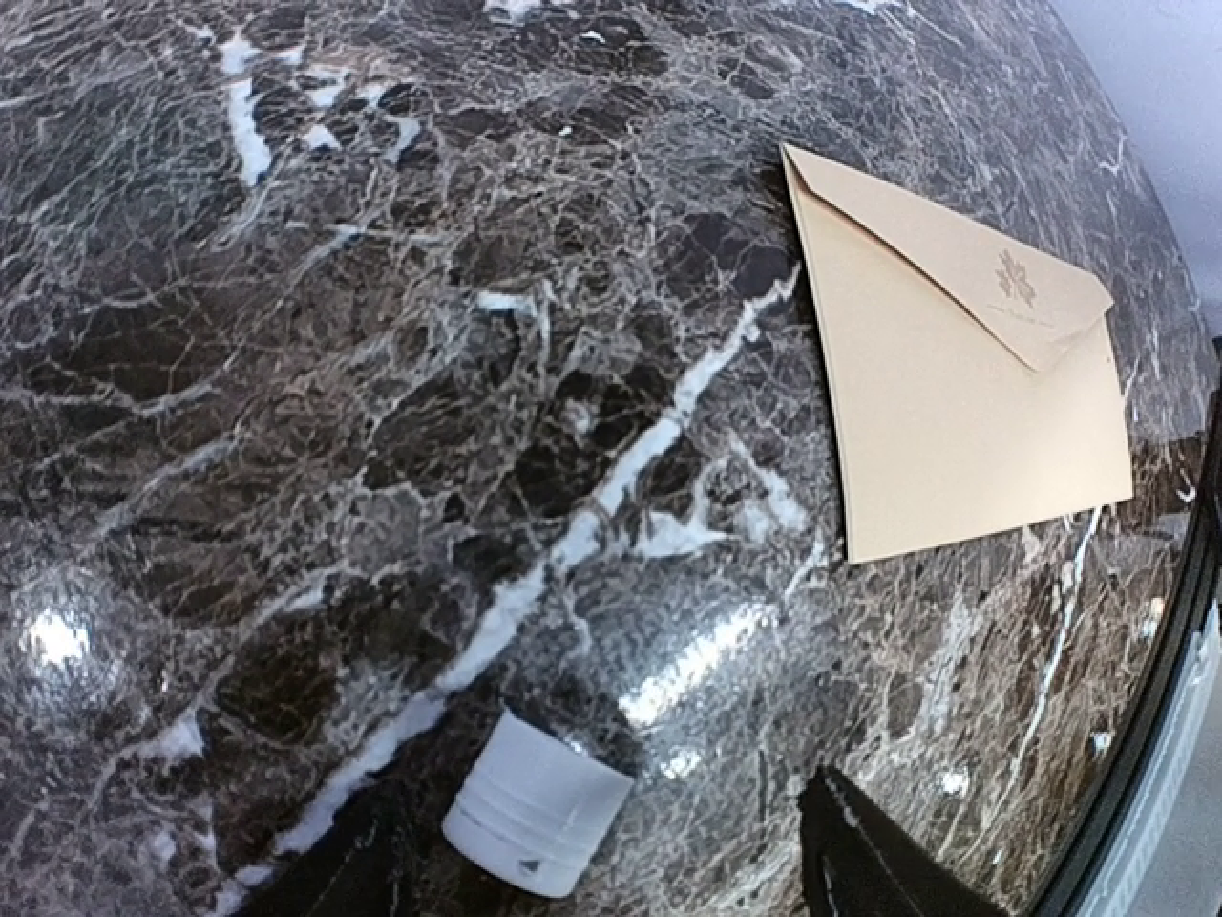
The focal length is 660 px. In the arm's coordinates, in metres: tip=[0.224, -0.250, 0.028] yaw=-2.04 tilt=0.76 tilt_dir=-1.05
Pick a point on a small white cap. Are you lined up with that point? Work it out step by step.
Small white cap: pixel (531, 791)
Going straight down, the gripper lands at: (599, 801)
Error right in the picture ~ -0.011 m
Error up in the picture ~ 0.004 m
Picture right, in the arm's axes = (cos(yaw), sin(yaw)) = (cos(-2.04), sin(-2.04)) = (-0.452, -0.892)
Picture up, in the arm's axes = (-sin(yaw), cos(yaw)) = (0.892, -0.452)
Move = error right * picture right + error up * picture up = -0.011 * (-0.452, -0.892) + 0.004 * (0.892, -0.452) = (0.009, 0.008) m
New position = tip + move = (0.224, -0.250) + (0.009, 0.008) = (0.233, -0.242) m
Length of the move = sqrt(0.009**2 + 0.008**2) = 0.012 m
Lined up (within 0.02 m)? 0.012 < 0.02, so yes
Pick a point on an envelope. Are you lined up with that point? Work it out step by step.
Envelope: pixel (978, 402)
Going straight down, the gripper lands at: (599, 801)
Error right in the picture ~ 0.134 m
Error up in the picture ~ 0.085 m
Picture right, in the arm's axes = (cos(yaw), sin(yaw)) = (cos(-2.04), sin(-2.04)) = (-0.452, -0.892)
Picture up, in the arm's axes = (-sin(yaw), cos(yaw)) = (0.892, -0.452)
Move = error right * picture right + error up * picture up = 0.134 * (-0.452, -0.892) + 0.085 * (0.892, -0.452) = (0.015, -0.158) m
New position = tip + move = (0.224, -0.250) + (0.015, -0.158) = (0.239, -0.408) m
Length of the move = sqrt(0.015**2 + (-0.158)**2) = 0.159 m
Lined up (within 0.02 m)? 0.159 >= 0.02, so no
